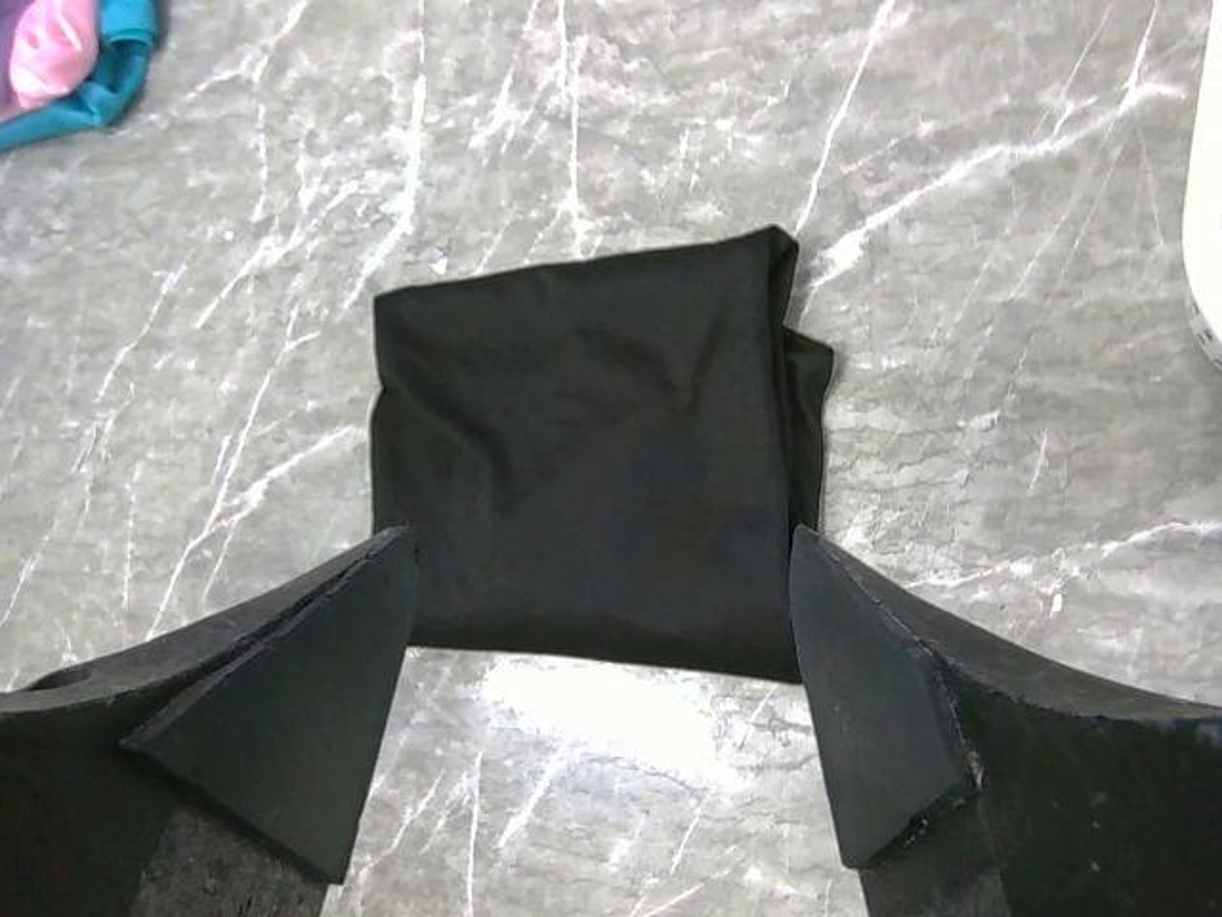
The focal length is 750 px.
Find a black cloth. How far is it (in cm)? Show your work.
Location: (596, 434)
Edge pixels: (372, 442), (821, 455)
Size in pixels = √((821 − 372)² + (455 − 442)²) = 449 px
Physical size ≈ 23.5 cm
Depth = focal length × physical size ÷ size in pixels = 750 × 23.5 ÷ 449 = 39.3 cm
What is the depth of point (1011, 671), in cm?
7.9
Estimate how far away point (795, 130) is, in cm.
37.9
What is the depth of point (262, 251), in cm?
49.7
